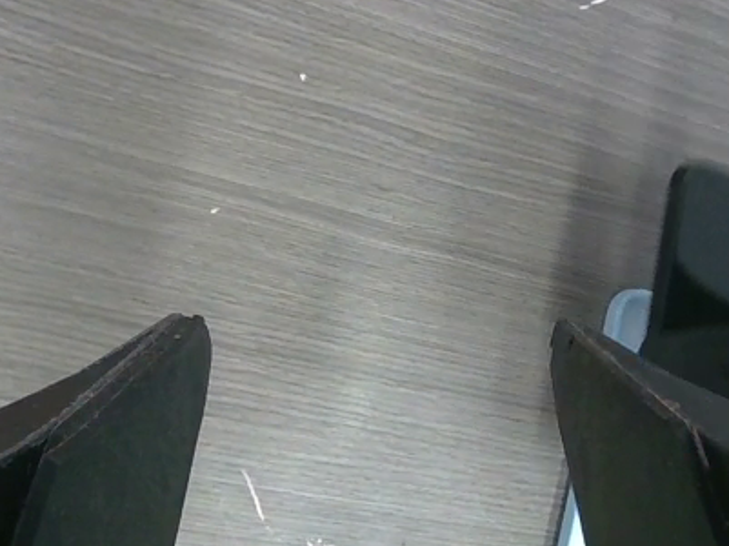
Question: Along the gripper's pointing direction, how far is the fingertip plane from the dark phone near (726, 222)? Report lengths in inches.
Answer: roughly 4.8 inches

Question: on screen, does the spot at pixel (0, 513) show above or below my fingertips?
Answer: below

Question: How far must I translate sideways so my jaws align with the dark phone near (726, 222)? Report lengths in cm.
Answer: 14.6 centimetres to the right

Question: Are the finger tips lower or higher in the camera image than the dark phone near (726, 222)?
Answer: lower

